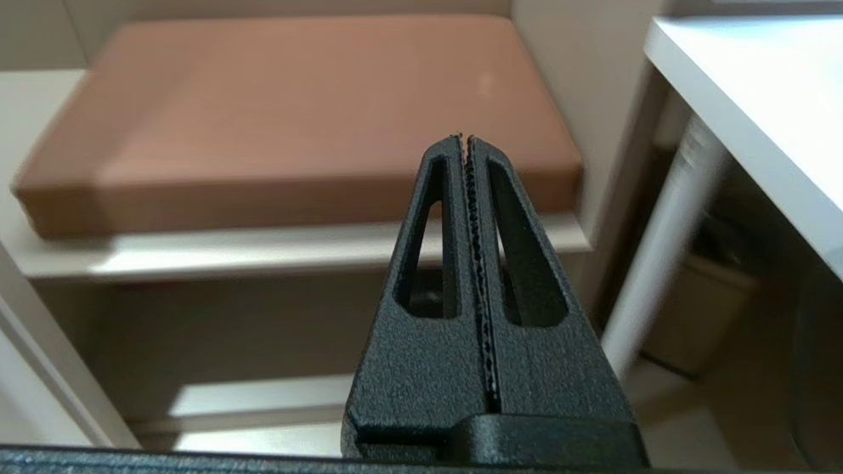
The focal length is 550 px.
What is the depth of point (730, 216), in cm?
90.1
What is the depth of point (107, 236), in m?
0.679
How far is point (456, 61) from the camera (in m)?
0.850
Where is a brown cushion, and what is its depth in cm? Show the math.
Position in the image: (262, 121)
Opposite edges: (45, 133), (553, 106)
Apparent span = √((553 - 45)² + (133 - 106)²) = 509 px
Real span ≈ 66.4 cm
Depth = focal length · real span / apparent span = 550 · 66.4 / 509 = 71.7 cm
